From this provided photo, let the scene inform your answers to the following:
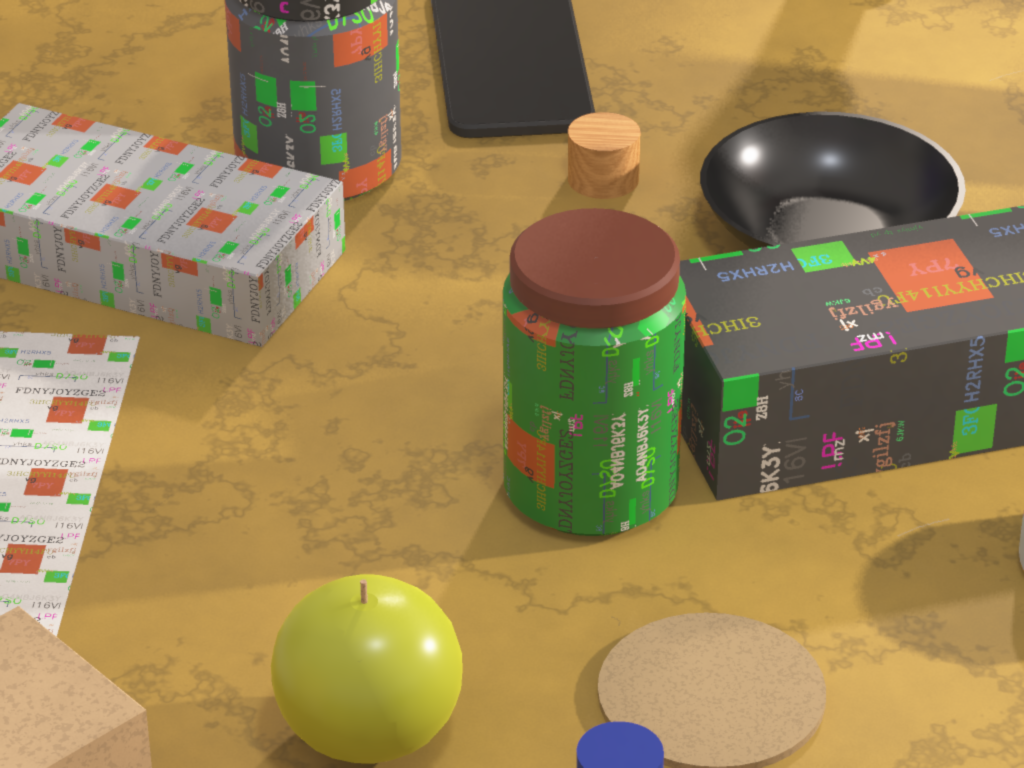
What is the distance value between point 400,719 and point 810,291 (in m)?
0.302

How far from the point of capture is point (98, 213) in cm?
146.2

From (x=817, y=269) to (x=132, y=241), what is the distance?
1.044 feet

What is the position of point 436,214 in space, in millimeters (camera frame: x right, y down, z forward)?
(-37, -84, 1534)

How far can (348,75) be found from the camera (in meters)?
1.496

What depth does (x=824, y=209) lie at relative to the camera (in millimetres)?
1530

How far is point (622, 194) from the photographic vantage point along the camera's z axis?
5.074 ft

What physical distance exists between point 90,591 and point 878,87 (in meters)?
0.548

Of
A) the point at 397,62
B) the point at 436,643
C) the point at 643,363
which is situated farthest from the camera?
the point at 397,62

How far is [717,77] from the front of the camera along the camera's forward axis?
1.638 metres

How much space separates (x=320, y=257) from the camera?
4.861 ft

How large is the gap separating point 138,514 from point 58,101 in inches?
13.76

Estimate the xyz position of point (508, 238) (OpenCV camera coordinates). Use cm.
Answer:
(-0.2, -7.1, 151.7)

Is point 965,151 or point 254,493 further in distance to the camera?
point 965,151

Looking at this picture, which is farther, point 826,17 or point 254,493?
point 826,17

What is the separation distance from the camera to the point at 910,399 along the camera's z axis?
4.423 ft

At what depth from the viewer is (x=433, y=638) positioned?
119.3cm
